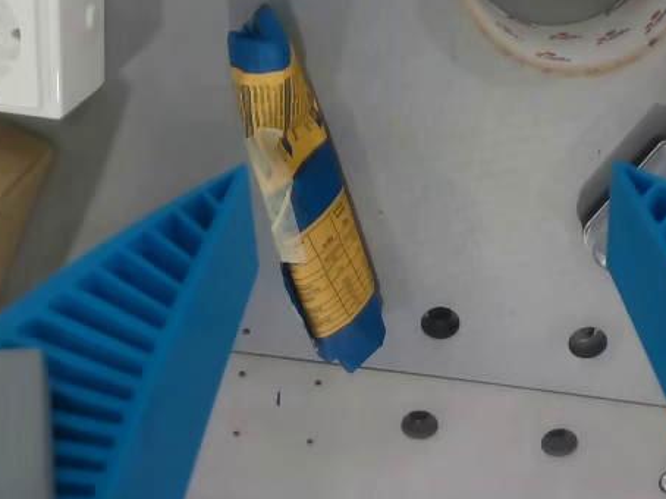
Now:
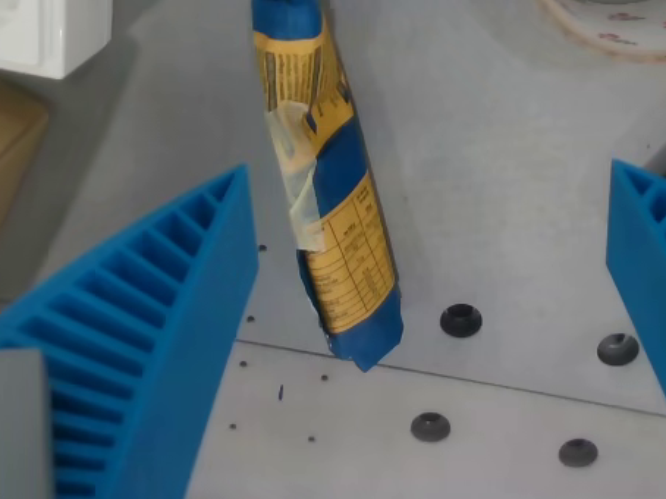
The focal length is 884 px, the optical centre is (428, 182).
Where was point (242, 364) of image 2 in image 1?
[241, 374]
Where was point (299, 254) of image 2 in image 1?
[283, 266]
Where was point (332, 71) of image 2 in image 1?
[304, 99]
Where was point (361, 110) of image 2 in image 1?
[334, 133]
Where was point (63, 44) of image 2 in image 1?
[60, 88]
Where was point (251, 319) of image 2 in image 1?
[247, 331]
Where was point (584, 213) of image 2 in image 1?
[546, 217]
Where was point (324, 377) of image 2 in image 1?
[318, 382]
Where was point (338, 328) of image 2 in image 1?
[322, 332]
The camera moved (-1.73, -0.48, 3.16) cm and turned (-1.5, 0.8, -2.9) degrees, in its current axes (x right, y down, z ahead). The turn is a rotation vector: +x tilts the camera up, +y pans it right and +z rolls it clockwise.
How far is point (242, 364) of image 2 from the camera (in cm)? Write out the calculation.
Same point in image 1: (241, 374)
Lens distortion: small
With the camera's turn undone = (241, 374) rotated by (1.5, -0.8, 2.9) degrees = (220, 340)
Disparity in y = 340 - 364 = -24 px
Pixels from centre = 340 - 182 = 158 px
Depth = (focal length * move down - pixels from centre * move ahead) / disparity = (884 * (-0.48) - 158 * 3.16) / (-24) = (-424.32 - 499.28) / (-24) = -923.6 / (-24) = 38.5 cm
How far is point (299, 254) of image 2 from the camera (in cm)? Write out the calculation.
Same point in image 1: (283, 266)
Lens distortion: small
With the camera's turn undone = (283, 266) rotated by (1.5, -0.8, 2.9) degrees = (267, 235)
Disparity in x = 267 - 299 = -32 px
Pixels from centre = 267 - 428 = -161 px
Depth = (focal length * move right - pixels from centre * move ahead) / disparity = (884 * (-1.73) - (-161) * 3.16) / (-32) = (-1529.32 - (-508.76)) / (-32) = -1020.56 / (-32) = 31.9 cm
